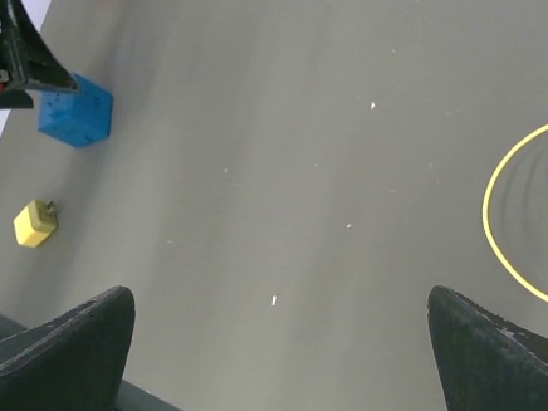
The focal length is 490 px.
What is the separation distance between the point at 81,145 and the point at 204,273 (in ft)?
0.868

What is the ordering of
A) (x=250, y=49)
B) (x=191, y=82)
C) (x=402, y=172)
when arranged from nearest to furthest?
(x=402, y=172)
(x=250, y=49)
(x=191, y=82)

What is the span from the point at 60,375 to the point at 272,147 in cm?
37.7

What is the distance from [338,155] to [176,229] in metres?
0.184

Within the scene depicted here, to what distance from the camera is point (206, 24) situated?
565 mm

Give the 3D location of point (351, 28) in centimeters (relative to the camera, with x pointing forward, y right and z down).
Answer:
(45.6, 7.1, -16.2)

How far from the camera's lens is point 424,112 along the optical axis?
0.394 m

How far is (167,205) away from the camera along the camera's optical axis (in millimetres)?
517

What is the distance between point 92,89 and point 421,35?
15.05 inches

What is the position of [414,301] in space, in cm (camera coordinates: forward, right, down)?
(35.5, 10.3, 7.0)

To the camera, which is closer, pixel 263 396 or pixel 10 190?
pixel 263 396

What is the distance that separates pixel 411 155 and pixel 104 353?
1.031ft

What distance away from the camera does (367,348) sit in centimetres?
36.3

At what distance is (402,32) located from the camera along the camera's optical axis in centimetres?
42.6

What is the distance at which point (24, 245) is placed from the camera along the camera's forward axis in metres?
0.635

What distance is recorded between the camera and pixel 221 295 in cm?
44.8

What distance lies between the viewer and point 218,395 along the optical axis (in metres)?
0.421

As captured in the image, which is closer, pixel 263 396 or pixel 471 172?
pixel 471 172

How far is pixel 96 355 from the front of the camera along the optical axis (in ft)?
0.389

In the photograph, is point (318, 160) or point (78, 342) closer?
point (78, 342)

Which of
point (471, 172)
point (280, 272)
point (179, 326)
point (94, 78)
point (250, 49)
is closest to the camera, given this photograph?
point (471, 172)

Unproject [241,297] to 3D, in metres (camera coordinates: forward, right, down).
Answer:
(0.436, -0.028, 0.082)

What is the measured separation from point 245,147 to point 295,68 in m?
0.090
